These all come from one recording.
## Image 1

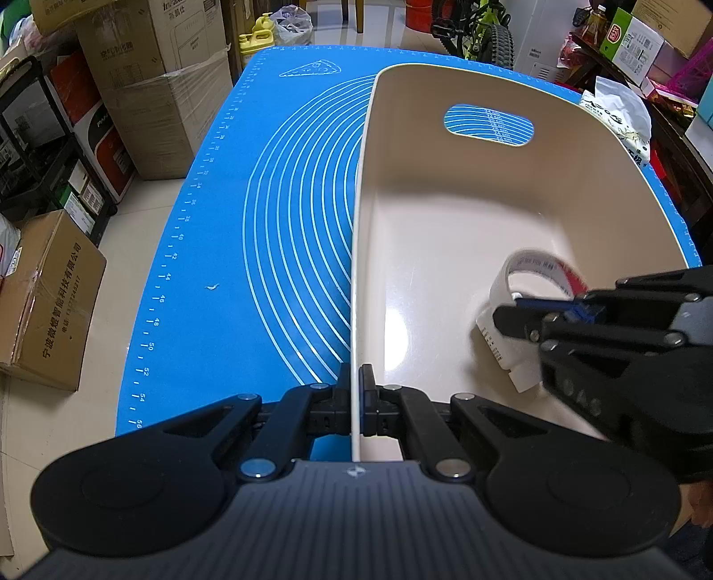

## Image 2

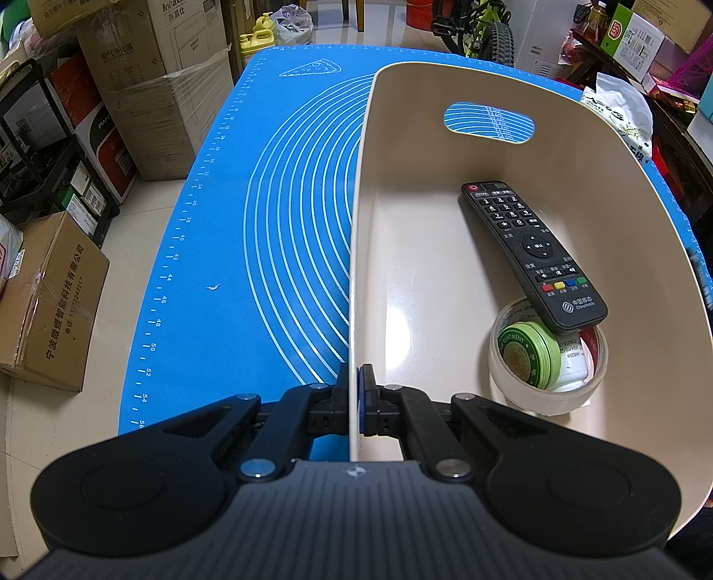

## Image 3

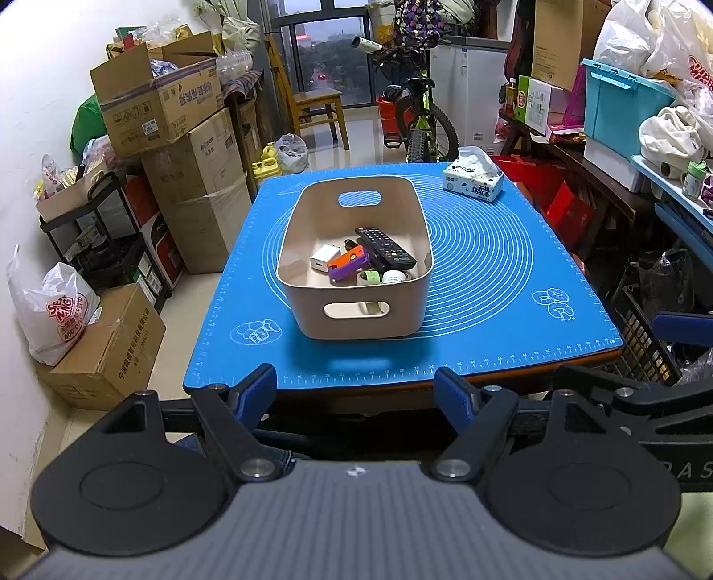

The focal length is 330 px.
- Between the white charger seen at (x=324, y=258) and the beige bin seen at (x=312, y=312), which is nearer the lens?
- the beige bin
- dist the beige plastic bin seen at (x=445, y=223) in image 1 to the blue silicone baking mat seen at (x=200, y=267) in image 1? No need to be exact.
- 21 cm
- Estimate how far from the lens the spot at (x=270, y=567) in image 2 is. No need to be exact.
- 3 cm
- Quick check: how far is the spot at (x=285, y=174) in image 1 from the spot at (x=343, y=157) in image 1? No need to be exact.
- 6 cm
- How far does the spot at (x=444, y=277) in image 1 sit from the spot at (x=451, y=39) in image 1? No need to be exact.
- 98 cm
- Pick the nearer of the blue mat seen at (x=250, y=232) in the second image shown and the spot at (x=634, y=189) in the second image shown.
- the spot at (x=634, y=189) in the second image shown
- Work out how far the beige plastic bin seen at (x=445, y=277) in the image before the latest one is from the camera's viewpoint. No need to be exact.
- 25 cm
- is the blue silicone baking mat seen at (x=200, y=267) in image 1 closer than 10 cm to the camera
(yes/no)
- no
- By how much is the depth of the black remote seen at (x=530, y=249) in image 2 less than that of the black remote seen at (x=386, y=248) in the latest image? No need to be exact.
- 34 cm
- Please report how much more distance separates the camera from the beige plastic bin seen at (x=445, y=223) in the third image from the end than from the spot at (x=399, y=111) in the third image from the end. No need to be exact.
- 5 cm
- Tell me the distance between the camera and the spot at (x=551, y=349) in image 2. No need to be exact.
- 18 cm
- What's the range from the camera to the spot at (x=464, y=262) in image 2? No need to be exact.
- 25 cm
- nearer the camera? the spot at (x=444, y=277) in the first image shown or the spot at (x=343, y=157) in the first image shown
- the spot at (x=444, y=277) in the first image shown
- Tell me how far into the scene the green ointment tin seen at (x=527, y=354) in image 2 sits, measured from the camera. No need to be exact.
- 19 cm
